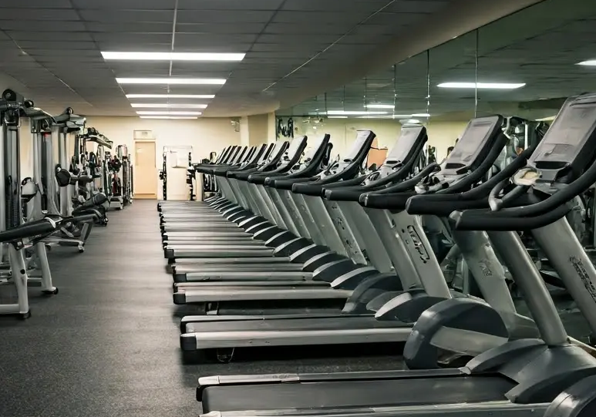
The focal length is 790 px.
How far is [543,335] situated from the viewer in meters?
3.44

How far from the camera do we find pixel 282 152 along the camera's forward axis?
8157mm

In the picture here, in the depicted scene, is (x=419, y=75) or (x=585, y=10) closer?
(x=585, y=10)

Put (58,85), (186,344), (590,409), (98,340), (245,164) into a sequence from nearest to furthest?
1. (590,409)
2. (186,344)
3. (98,340)
4. (245,164)
5. (58,85)

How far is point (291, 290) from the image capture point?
5813 mm

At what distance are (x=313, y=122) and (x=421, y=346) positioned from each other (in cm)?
950

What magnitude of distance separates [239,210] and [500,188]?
377 inches

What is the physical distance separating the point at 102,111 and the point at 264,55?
10.5 metres

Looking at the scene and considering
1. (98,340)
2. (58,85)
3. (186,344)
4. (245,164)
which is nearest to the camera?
(186,344)

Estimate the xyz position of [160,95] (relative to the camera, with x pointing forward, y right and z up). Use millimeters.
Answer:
(15004, -2590, 2133)

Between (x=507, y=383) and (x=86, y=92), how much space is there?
12.4 meters

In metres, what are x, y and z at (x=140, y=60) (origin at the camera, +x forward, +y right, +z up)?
(10.24, -2.02, 1.90)

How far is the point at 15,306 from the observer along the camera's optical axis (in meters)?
5.79

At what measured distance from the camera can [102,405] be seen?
3629mm

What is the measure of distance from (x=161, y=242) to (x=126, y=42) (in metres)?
3.24

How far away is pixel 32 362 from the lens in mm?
4453

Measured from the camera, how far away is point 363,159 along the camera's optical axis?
5.48 meters

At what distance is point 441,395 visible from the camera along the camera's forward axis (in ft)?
10.9

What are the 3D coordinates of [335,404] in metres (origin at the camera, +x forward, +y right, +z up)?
(3.17, 0.15, -0.79)

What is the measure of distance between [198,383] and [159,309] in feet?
8.55

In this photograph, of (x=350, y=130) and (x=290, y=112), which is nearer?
(x=350, y=130)

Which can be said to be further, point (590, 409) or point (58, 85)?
point (58, 85)

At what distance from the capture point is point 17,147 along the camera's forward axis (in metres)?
7.73
